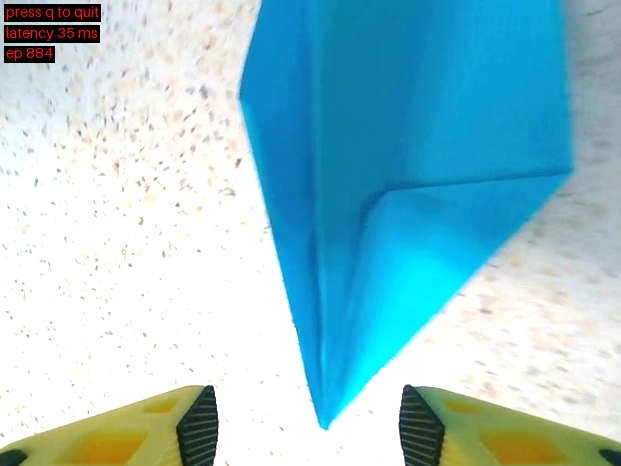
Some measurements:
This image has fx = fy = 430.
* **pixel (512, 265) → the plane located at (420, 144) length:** 50 millimeters.
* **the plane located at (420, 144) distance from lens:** 141 millimeters.
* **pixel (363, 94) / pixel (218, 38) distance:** 59 millimeters.
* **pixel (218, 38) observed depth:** 157 millimeters.
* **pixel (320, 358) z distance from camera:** 162 millimeters.
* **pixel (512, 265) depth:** 141 millimeters.
